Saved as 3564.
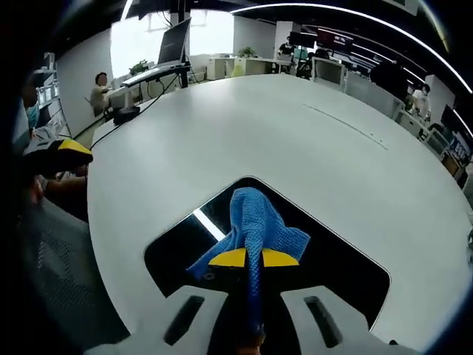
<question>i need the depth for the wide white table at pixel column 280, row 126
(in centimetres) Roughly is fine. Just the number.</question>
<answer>29</answer>
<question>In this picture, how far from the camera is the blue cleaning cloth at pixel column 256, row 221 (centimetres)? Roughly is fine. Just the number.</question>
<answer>12</answer>
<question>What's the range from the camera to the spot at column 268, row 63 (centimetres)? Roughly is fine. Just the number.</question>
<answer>313</answer>
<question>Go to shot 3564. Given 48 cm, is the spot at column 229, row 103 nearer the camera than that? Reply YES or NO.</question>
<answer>YES</answer>
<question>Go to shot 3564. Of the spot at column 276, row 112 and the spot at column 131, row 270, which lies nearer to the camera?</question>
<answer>spot at column 131, row 270</answer>
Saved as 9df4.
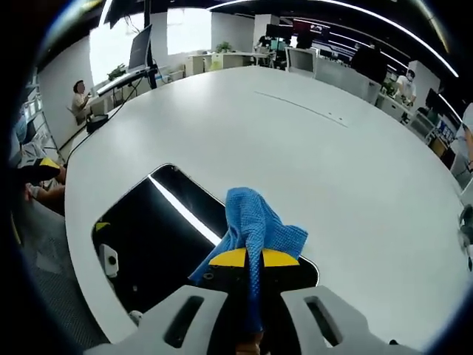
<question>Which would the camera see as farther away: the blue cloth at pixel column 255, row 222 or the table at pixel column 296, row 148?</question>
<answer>table</answer>
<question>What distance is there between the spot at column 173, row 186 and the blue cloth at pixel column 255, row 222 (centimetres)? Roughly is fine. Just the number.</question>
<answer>11</answer>
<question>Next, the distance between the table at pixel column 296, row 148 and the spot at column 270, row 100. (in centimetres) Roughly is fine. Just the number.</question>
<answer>22</answer>
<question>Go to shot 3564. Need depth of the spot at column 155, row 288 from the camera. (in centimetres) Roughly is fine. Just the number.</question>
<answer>10</answer>
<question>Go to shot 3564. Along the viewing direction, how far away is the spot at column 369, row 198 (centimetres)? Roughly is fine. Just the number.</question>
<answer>17</answer>
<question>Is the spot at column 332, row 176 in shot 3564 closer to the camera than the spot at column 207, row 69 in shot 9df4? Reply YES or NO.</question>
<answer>YES</answer>
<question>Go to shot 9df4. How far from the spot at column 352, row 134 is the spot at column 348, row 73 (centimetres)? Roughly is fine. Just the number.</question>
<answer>91</answer>
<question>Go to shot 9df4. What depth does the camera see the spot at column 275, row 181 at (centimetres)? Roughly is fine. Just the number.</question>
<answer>19</answer>
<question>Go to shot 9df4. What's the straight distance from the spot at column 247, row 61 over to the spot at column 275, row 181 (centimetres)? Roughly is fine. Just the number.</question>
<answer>435</answer>
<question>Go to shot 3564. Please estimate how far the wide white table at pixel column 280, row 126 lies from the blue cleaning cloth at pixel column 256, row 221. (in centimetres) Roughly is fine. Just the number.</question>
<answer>23</answer>
